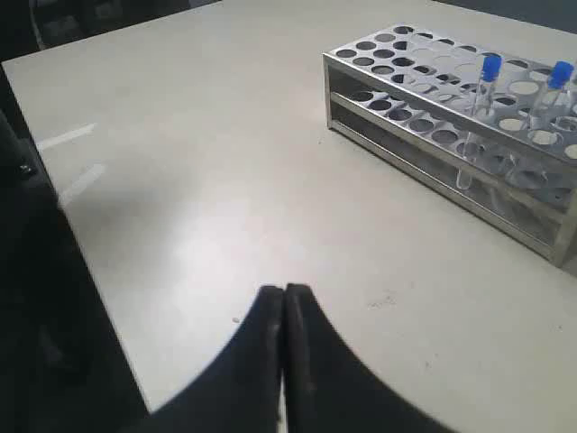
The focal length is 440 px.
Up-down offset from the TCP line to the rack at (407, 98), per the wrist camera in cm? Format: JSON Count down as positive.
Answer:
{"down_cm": -1.9}
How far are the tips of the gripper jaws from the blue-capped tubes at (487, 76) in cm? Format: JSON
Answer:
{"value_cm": 28.1}
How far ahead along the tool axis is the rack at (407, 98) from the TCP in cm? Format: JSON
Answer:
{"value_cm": 28.1}
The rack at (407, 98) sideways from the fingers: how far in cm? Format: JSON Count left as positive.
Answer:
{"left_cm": -10.6}
